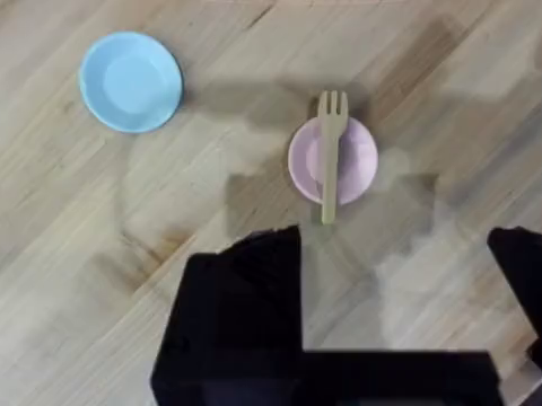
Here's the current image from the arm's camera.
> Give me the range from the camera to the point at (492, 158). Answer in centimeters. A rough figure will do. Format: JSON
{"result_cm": 37}
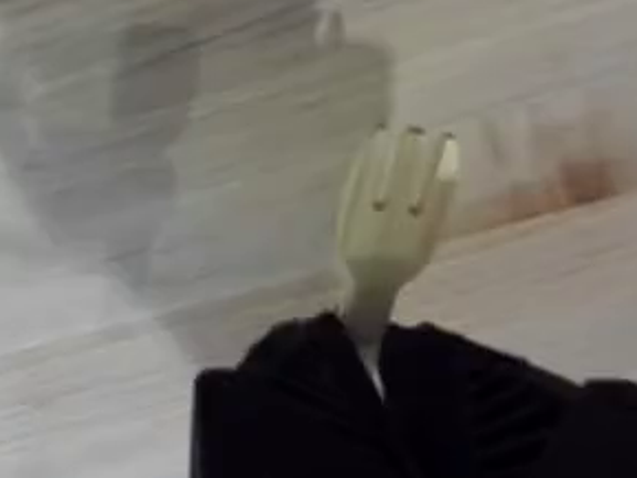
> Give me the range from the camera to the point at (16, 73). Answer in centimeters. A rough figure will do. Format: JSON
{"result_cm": 23}
